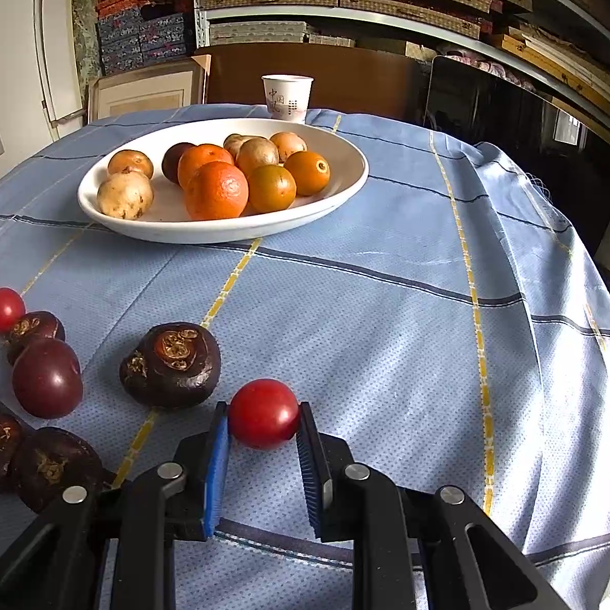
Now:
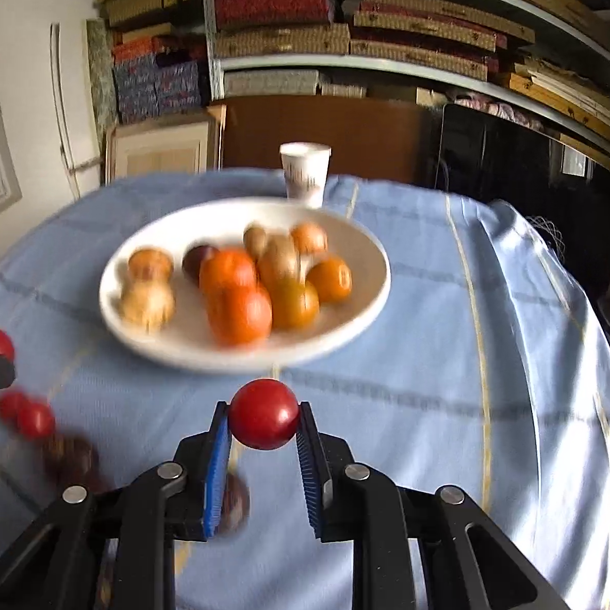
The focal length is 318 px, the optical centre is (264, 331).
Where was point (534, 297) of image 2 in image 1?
[519, 218]
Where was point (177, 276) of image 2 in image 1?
[156, 175]
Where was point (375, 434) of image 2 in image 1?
[358, 306]
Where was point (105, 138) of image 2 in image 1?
[87, 91]
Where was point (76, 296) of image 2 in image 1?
[55, 213]
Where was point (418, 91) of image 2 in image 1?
[408, 45]
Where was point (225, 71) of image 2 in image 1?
[211, 22]
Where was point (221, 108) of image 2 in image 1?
[207, 56]
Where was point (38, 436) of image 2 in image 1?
[5, 324]
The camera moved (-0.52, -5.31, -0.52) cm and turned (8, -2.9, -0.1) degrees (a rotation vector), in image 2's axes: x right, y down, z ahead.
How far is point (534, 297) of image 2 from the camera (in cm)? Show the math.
In image 1: (519, 218)
Lens distortion: too large to triangulate
Depth: about 26.3 cm
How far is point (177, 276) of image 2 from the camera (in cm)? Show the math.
In image 1: (156, 175)
Lens distortion: too large to triangulate
Depth: about 30.1 cm
